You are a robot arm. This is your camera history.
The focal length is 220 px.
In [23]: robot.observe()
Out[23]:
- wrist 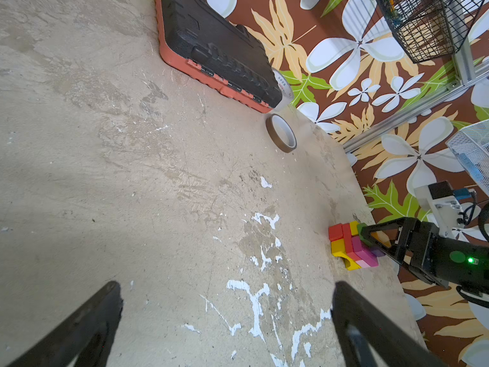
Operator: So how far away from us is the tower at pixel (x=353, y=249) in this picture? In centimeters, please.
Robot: 40.3
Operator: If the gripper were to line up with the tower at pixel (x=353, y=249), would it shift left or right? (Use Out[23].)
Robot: right
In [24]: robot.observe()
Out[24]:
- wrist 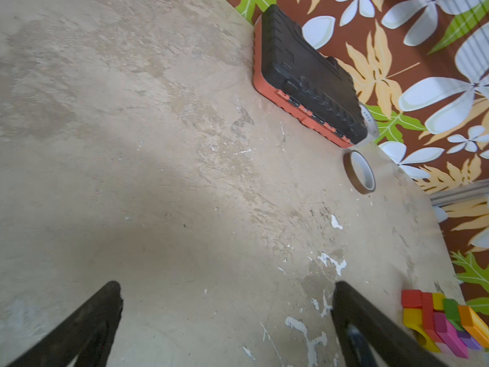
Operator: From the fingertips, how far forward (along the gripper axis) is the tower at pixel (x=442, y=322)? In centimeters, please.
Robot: 13.4
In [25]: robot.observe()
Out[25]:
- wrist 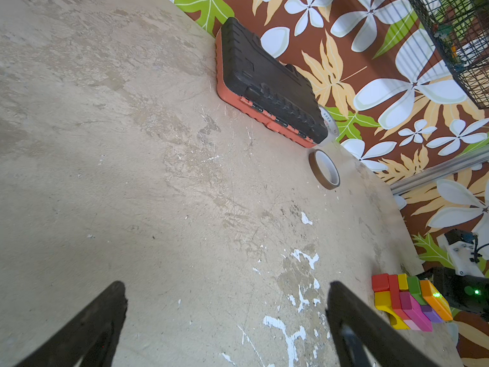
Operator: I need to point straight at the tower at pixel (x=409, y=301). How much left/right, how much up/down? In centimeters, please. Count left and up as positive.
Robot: -30.6, -25.0
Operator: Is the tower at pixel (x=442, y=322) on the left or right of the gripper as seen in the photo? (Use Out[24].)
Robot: right
